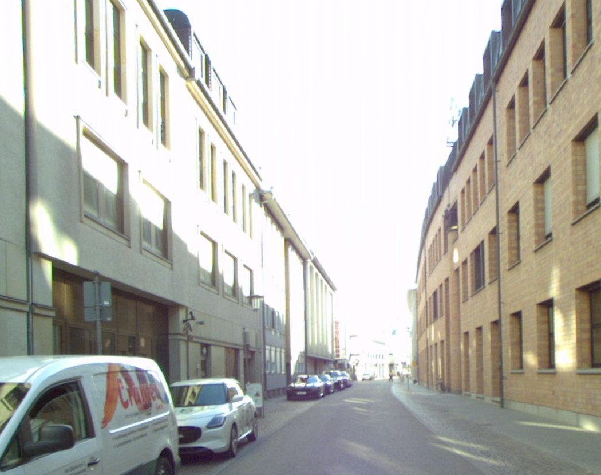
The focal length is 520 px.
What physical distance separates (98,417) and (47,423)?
40cm

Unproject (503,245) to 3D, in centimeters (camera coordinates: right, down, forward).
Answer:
(778, 28, 1969)

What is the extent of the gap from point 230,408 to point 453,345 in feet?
73.9

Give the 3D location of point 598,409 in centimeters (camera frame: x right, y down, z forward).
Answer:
(684, 379, 1075)

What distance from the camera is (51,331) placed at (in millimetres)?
11384

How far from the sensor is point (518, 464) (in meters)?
8.09

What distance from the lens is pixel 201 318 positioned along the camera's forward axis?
65.1 ft

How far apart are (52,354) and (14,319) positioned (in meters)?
2.09

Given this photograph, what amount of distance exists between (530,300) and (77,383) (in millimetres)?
14893

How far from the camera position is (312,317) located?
163 ft

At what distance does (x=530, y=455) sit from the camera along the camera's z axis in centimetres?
908

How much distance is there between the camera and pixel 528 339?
1614cm

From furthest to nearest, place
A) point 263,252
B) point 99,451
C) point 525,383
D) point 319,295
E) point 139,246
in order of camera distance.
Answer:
point 319,295, point 263,252, point 525,383, point 139,246, point 99,451

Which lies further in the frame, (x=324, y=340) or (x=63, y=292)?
(x=324, y=340)

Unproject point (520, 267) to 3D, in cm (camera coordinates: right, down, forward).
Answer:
(752, 99, 1740)

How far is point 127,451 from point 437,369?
3455 cm

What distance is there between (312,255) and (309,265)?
1497 mm

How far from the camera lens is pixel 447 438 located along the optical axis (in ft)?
38.0

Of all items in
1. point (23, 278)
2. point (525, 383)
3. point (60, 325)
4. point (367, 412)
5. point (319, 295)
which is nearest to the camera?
point (23, 278)

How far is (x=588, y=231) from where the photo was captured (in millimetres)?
12094

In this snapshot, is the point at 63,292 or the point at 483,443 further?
the point at 63,292

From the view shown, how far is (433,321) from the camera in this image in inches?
1511

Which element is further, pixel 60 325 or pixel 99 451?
pixel 60 325
